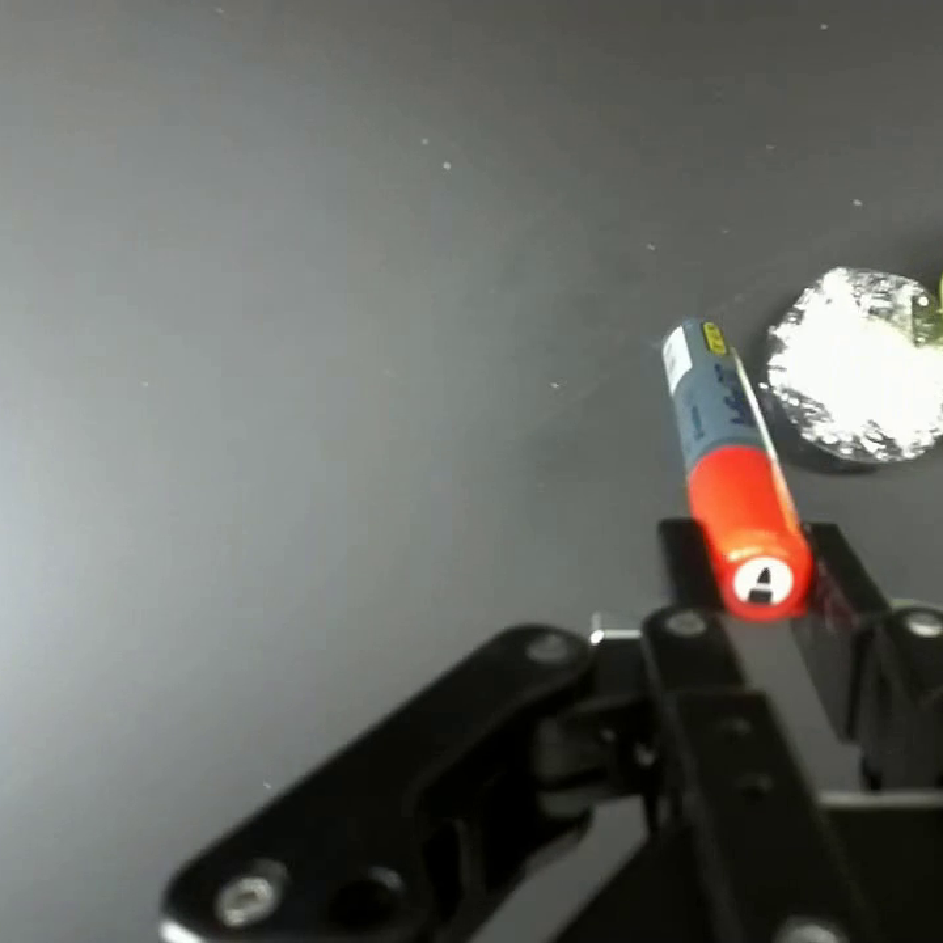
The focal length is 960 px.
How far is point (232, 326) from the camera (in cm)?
36.8
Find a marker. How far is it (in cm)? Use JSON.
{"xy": [738, 489], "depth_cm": 17.2}
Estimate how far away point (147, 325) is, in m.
0.368
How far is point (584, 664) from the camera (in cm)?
11.9
